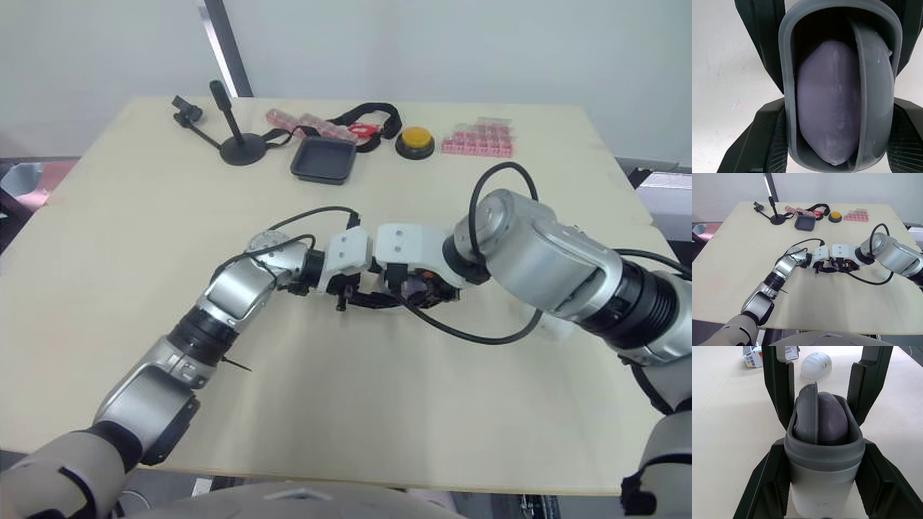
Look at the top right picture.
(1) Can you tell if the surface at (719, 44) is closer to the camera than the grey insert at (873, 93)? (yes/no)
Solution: no
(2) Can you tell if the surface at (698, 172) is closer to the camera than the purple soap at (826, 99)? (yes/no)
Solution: no
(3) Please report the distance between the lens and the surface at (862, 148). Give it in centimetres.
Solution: It's 6.9 centimetres away.
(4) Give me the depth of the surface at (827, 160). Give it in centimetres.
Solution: About 7.5 centimetres.
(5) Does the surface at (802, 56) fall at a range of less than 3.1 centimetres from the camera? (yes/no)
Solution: no
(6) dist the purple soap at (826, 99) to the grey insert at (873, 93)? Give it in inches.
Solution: I'd say 0.6 inches.
